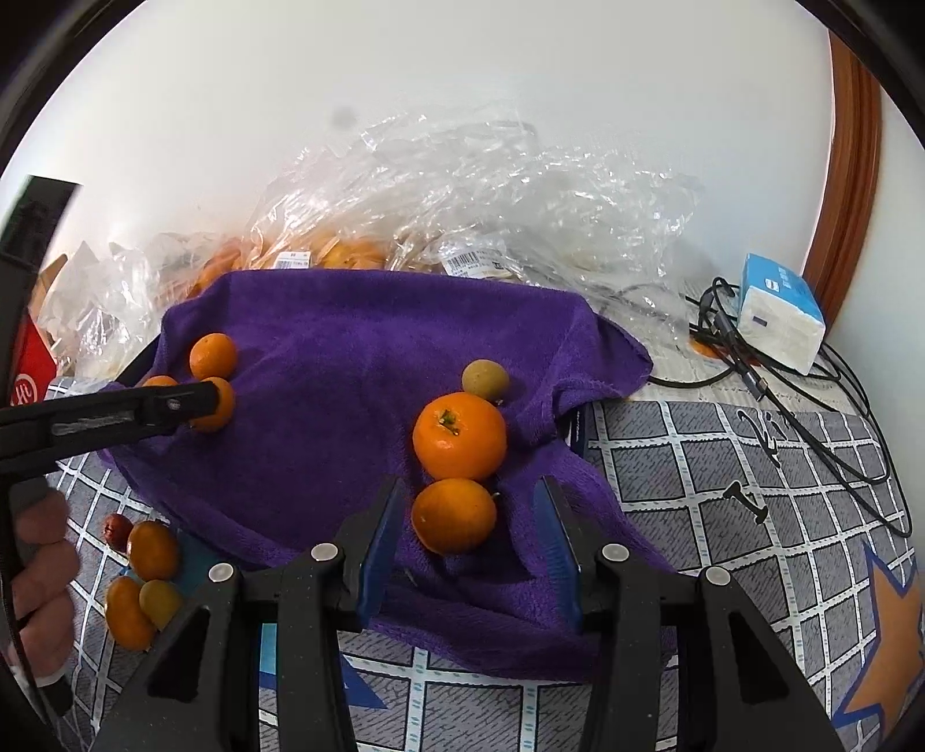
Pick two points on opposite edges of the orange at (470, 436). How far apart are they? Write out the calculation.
Actual span ≈ 4.0 cm
Opposite edges: (412, 436), (506, 436)
Span in the image = 506 - 412 = 94 px
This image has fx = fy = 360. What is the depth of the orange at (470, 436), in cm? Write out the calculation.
Depth = focal length × actual span / span in the image = 360 × 4.0 / 94 = 15.3 cm
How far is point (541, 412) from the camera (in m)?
0.159
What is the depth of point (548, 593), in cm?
9.5
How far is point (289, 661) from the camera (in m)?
0.043
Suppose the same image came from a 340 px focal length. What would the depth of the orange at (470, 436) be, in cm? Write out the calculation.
Depth = focal length × actual span / span in the image = 340 × 4.0 / 94 = 14.5 cm
